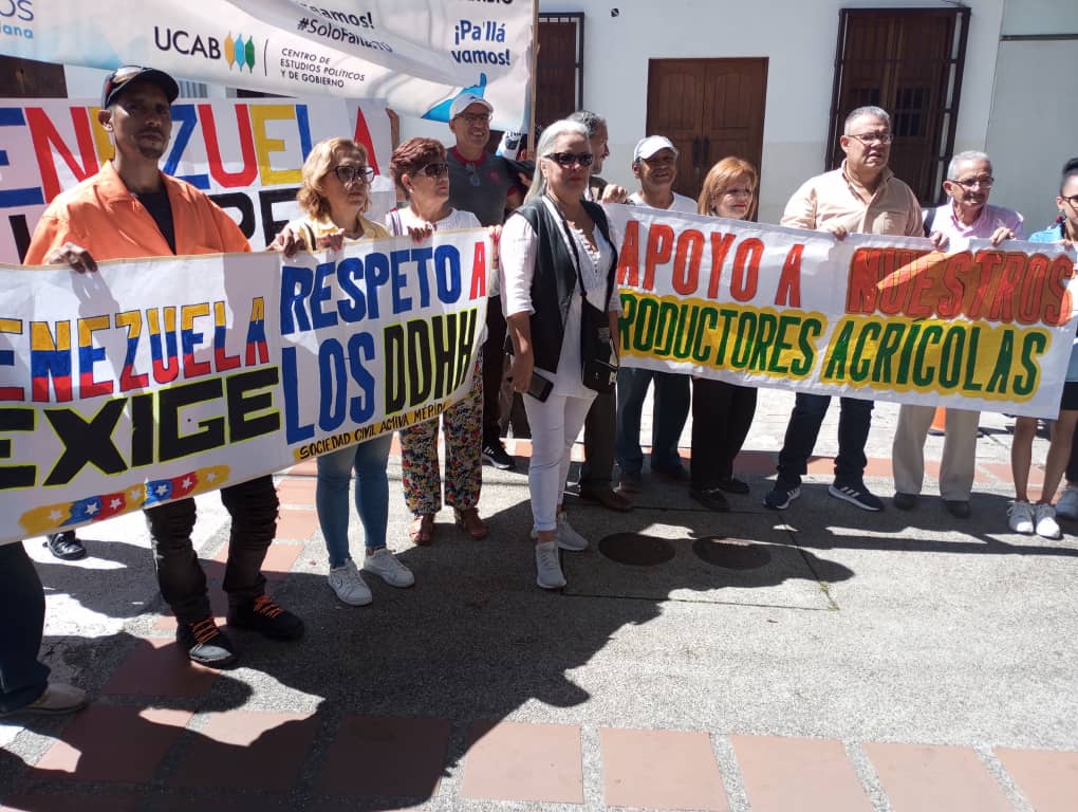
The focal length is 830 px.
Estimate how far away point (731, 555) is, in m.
3.87
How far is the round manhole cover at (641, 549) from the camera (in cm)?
388.1
